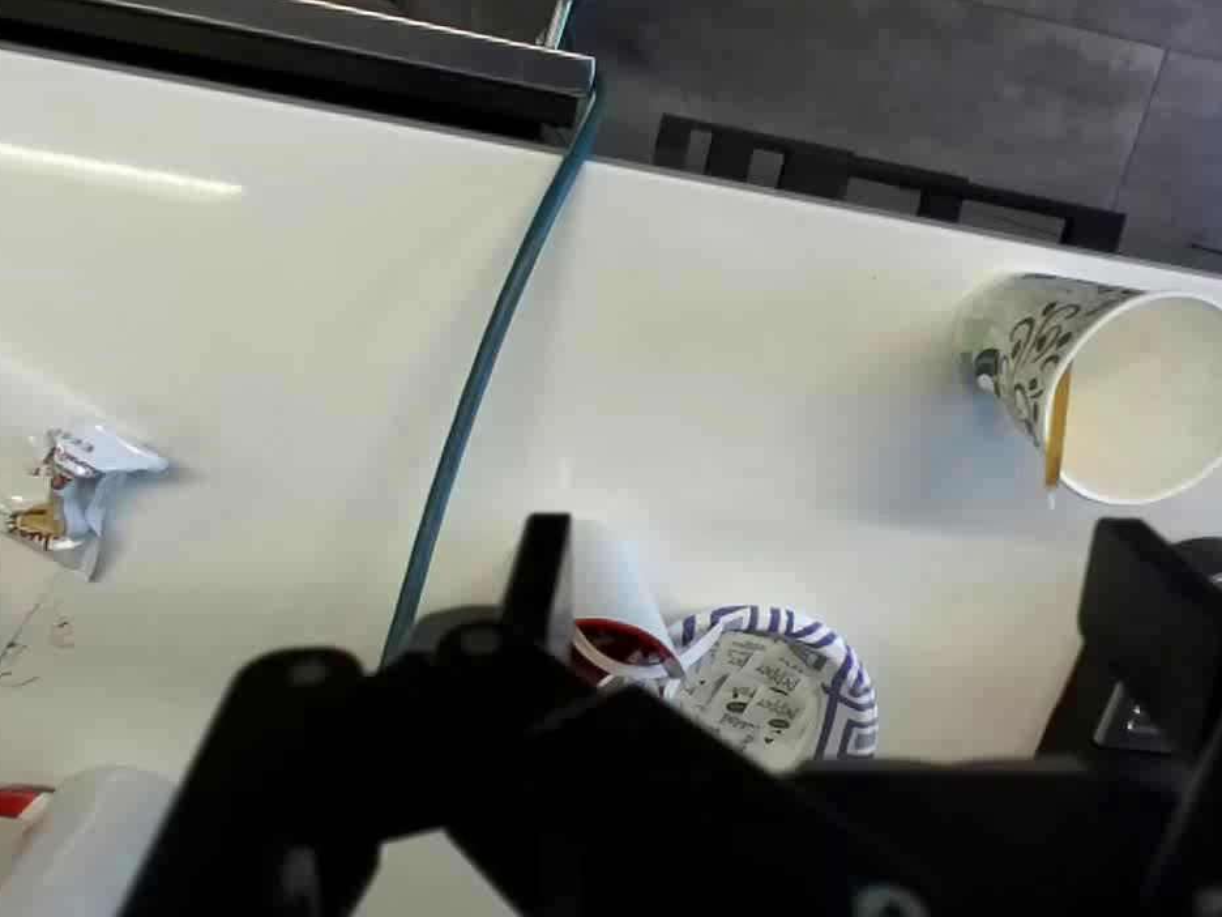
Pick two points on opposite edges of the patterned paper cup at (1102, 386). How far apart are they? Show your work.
True span ≈ 8.2 cm
Endpoints: (1088, 498), (1116, 288)
Apparent span = √((1116 - 1088)² + (498 - 288)²) = 212 px
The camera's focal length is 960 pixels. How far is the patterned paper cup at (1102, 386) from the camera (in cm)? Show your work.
Depth = focal length × true span / apparent span = 960 × 8.2 / 212 = 37.1 cm
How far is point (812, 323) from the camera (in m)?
0.458
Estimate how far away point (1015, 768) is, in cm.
9.8
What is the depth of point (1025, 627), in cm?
53.8
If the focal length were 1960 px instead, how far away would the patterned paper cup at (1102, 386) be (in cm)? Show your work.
Depth = focal length × true span / apparent span = 1960 × 8.2 / 212 = 75.8 cm
